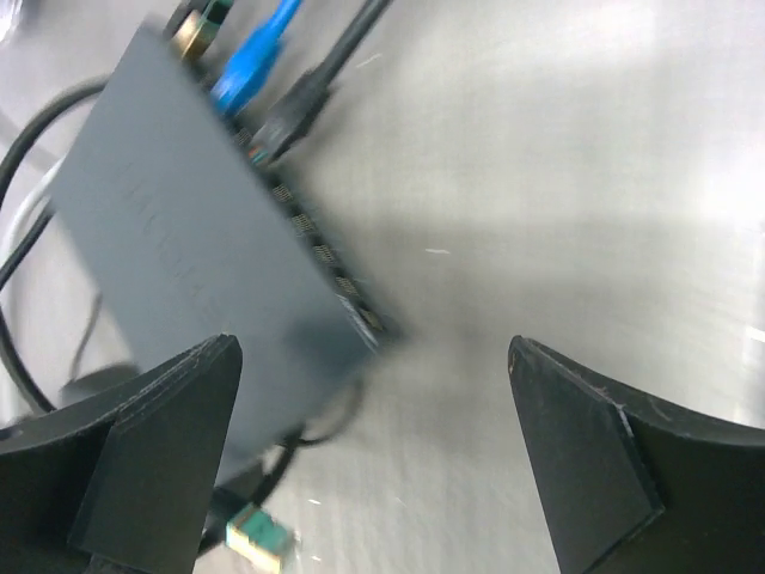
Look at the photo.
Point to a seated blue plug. 257,54
